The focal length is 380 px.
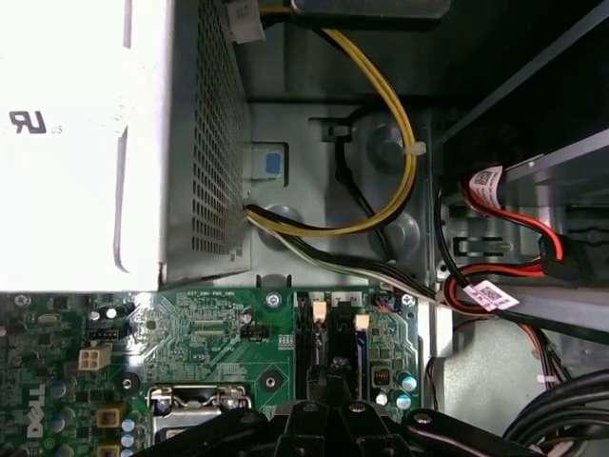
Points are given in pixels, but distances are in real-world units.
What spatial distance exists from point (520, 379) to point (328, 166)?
17.2cm

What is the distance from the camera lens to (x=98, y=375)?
196mm

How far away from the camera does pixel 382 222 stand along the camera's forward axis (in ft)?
0.54

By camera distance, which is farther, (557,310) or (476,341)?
(476,341)

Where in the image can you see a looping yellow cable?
[404,125]

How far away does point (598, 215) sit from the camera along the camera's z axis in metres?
0.22

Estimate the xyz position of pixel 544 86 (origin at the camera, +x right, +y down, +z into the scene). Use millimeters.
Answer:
(85, -52, 131)

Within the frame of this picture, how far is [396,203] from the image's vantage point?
0.521 ft

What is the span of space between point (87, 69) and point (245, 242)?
0.13m

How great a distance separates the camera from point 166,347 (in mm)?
199

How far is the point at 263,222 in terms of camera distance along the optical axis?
0.19 metres

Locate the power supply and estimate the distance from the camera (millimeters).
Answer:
[214,143], 109 millimeters

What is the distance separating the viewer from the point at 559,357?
171 mm

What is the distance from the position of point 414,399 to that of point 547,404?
6.4 cm

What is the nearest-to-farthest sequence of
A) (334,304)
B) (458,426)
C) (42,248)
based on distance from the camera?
(42,248), (458,426), (334,304)

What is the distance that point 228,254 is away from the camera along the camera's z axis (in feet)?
0.44

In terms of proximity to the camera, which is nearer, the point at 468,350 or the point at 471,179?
the point at 471,179

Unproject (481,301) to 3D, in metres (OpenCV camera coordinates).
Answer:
(0.069, 0.026, 0.146)
